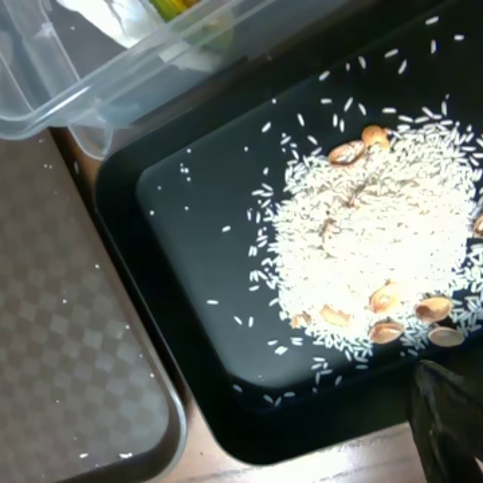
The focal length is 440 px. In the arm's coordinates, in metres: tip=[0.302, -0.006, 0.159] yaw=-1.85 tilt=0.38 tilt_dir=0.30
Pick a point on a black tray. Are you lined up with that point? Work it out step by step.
Black tray: pixel (184, 263)
Where the gripper would land: (249, 268)
Offset right in the picture: about -0.039 m
Offset up in the picture: about 0.001 m
Picture right, in the arm's axes = (cos(yaw), sin(yaw)) = (cos(-1.85), sin(-1.85)) = (-0.276, -0.961)
Picture up, in the arm's axes = (-sin(yaw), cos(yaw)) = (0.961, -0.276)
Move = offset right * picture right + offset up * picture up = -0.039 * (-0.276, -0.961) + 0.001 * (0.961, -0.276) = (0.012, 0.037) m
New position = tip + move = (0.302, -0.006) + (0.012, 0.037) = (0.314, 0.031) m
Distance to move = sqrt(0.012^2 + 0.037^2) = 0.039 m
Lined up (within 0.02 m)? 0.039 >= 0.02, so no
